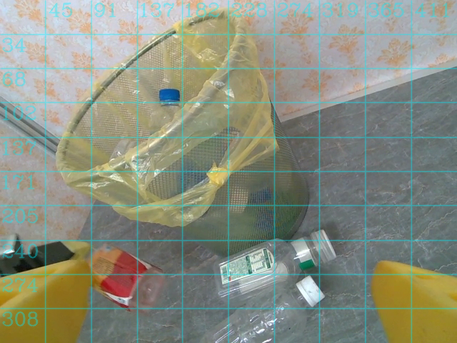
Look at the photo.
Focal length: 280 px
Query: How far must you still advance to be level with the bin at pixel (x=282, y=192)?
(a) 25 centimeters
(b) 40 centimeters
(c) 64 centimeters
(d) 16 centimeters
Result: (a)
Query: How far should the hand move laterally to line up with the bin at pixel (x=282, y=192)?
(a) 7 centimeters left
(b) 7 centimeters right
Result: (b)
